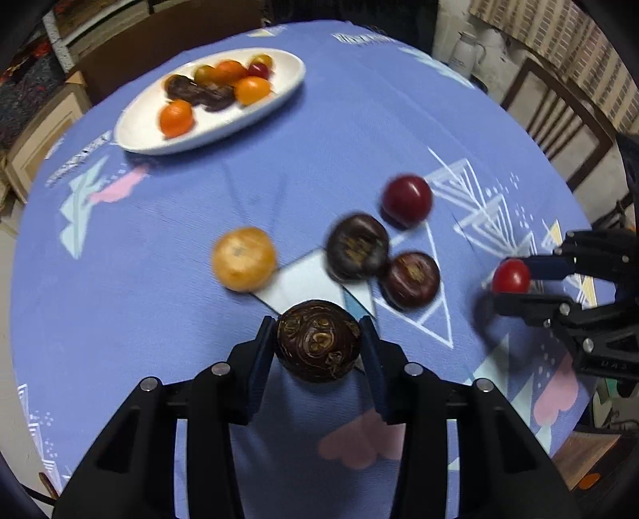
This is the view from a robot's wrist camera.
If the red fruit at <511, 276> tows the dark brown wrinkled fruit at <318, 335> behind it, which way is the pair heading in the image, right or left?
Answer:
Right.
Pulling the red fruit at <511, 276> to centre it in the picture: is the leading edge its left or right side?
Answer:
Left.
